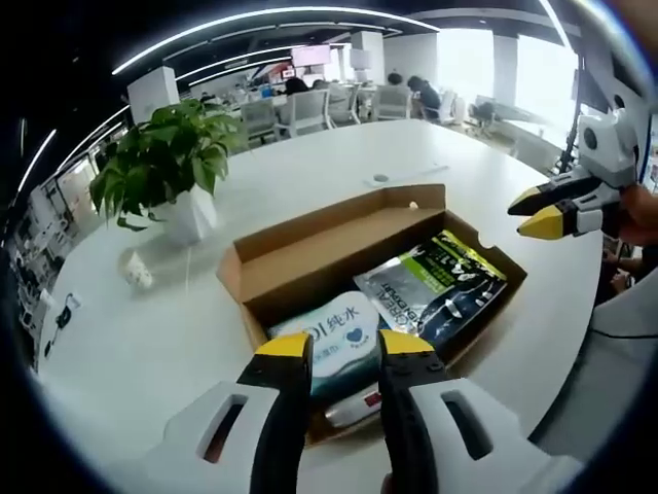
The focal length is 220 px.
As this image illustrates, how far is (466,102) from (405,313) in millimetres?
5235

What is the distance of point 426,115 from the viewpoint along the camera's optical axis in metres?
2.782

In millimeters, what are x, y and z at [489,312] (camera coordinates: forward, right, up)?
(194, 172, -82)

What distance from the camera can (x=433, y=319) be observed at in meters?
0.191

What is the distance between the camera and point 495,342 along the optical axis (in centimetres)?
21.3

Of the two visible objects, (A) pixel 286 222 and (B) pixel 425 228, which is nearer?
(B) pixel 425 228

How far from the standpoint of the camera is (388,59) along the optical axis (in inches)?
171.13

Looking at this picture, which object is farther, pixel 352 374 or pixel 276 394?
pixel 352 374

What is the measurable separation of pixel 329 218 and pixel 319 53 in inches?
133.79

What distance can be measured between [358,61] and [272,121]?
1.971 meters

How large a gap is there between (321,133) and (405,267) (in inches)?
34.57

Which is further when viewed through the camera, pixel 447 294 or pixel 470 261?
pixel 470 261

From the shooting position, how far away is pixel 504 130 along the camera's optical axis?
9.917 feet

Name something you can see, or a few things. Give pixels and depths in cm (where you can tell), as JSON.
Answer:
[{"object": "small paper cup", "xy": [136, 269]}, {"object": "open cardboard shoe box", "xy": [233, 280]}, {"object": "potted plant", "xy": [165, 154], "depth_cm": 26.8}]

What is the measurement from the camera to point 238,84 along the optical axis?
177.01 inches

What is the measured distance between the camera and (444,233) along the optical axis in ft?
0.943

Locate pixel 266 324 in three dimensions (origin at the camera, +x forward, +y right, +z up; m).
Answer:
(0.225, -0.081, -0.096)

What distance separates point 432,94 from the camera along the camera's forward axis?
8.427 ft
